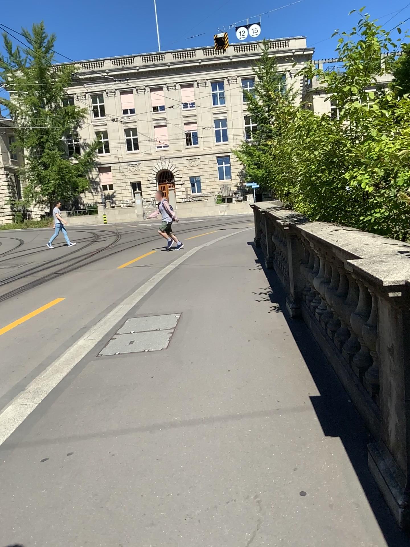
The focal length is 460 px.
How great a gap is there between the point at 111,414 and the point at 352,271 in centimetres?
193

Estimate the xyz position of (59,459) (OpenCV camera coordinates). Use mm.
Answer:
(-856, 1099, 2680)

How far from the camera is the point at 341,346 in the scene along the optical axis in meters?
3.21

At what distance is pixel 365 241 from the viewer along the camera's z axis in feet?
8.33

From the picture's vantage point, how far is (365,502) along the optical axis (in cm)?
205

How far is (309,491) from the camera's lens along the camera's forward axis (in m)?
2.14

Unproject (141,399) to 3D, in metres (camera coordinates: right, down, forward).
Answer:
(-0.48, 0.94, 3.36)

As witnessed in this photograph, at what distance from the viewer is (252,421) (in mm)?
2850

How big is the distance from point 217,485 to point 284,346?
2.10m

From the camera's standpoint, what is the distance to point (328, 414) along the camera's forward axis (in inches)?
110

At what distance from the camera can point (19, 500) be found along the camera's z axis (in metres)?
2.35

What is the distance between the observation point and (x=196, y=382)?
11.6 feet

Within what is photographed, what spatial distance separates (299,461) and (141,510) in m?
0.83

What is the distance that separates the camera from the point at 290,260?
4980 mm

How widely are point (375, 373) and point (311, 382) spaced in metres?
0.77

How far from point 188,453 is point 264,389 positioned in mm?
905

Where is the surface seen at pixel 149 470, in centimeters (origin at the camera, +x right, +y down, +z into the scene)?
(-30, 107, 246)
